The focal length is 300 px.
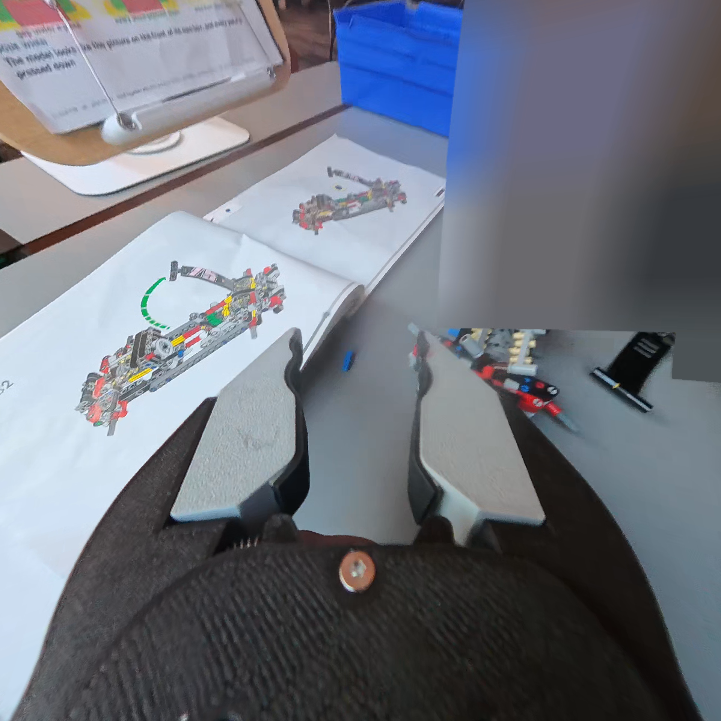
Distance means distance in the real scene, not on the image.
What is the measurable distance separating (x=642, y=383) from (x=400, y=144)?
0.424 meters

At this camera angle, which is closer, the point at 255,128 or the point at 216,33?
the point at 216,33

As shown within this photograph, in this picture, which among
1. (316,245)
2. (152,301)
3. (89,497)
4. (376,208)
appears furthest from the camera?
(376,208)

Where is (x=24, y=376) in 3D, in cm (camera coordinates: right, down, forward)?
(-21.1, 1.0, 19.0)

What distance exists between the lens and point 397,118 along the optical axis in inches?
19.15

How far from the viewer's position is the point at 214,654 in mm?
41

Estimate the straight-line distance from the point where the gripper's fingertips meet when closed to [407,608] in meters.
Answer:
0.119

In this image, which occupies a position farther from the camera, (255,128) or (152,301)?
(255,128)

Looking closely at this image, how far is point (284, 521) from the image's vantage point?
0.197ft

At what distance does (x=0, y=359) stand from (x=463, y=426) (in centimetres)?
28.4

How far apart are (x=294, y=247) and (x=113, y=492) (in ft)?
0.750

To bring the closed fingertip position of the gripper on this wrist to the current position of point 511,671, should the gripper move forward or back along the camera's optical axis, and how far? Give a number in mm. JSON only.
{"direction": "back", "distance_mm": 112}

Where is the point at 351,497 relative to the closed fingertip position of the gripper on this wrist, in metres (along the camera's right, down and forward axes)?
(-0.005, 0.094, 0.022)

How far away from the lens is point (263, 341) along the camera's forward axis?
200 mm

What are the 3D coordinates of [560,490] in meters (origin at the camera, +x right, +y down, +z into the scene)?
(0.044, 0.028, 0.066)

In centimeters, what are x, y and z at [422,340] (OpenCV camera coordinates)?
(2.5, -0.8, 12.2)

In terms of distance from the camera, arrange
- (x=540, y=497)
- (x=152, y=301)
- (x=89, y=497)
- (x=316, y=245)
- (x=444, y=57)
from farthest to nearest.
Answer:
1. (x=444, y=57)
2. (x=316, y=245)
3. (x=152, y=301)
4. (x=89, y=497)
5. (x=540, y=497)

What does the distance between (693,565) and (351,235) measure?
1.111ft

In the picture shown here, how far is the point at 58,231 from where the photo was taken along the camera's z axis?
0.286 meters

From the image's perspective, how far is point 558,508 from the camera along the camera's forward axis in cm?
6.3

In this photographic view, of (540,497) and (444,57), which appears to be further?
(444,57)

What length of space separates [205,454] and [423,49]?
559mm

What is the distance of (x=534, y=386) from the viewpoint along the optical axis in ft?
0.644

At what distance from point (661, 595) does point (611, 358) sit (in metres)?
0.160

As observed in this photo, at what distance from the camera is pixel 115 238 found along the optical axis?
0.282m

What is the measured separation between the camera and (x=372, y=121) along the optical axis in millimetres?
481

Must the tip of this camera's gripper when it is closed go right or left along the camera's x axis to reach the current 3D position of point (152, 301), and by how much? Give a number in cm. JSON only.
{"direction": "left", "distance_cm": 15.5}
